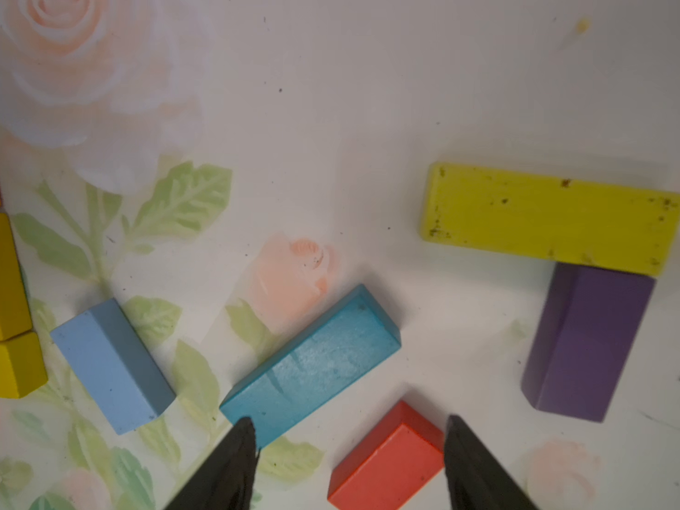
(1) How long is the purple block located at (x=585, y=340) in actual size?
(A) 6 centimetres
(B) 12 centimetres
Solution: (A) 6 centimetres
(2) Kindly provide the distance between the yellow-green block located at (x=551, y=217) and the purple block located at (x=585, y=340).
(A) 5 centimetres
(B) 16 centimetres
(C) 11 centimetres
(D) 7 centimetres
Solution: (A) 5 centimetres
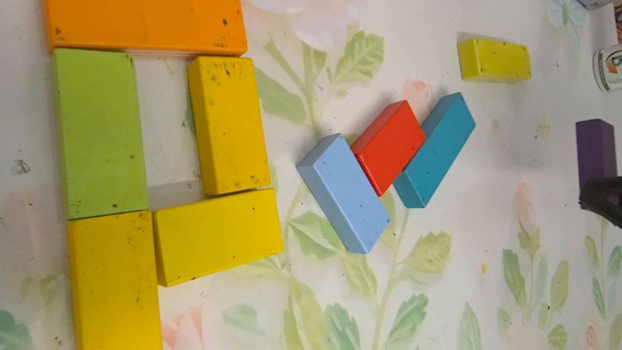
(3) How long is the green block located at (x=97, y=133) in actual size?
(A) 12 centimetres
(B) 6 centimetres
(C) 3 centimetres
Solution: (B) 6 centimetres
(4) Kindly provide the distance between the long yellow stem located at (x=119, y=332) and the green block located at (x=97, y=133).
(A) 12 centimetres
(B) 7 centimetres
(C) 4 centimetres
(D) 21 centimetres
Solution: (B) 7 centimetres
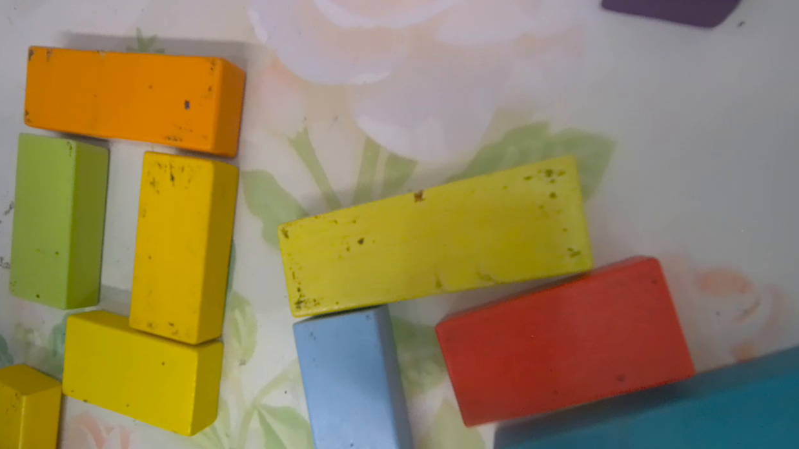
(5) How long is the spare block located at (x=561, y=339) in actual size?
(A) 6 centimetres
(B) 12 centimetres
(C) 2 centimetres
(D) 3 centimetres
Solution: (A) 6 centimetres
